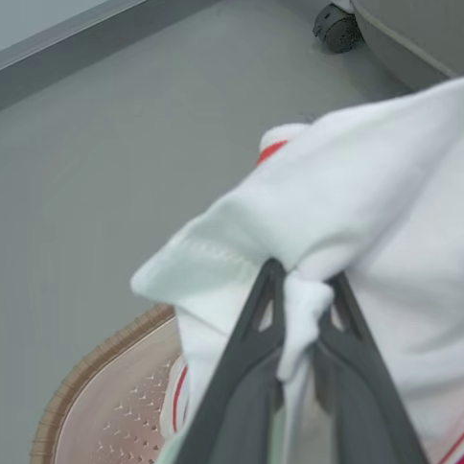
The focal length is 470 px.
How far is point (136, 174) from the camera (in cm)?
53.2
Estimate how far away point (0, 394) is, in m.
0.420
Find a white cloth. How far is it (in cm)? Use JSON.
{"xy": [400, 196], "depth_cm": 9.2}
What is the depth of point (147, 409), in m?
0.312
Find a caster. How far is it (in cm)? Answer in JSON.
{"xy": [336, 31], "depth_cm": 59.7}
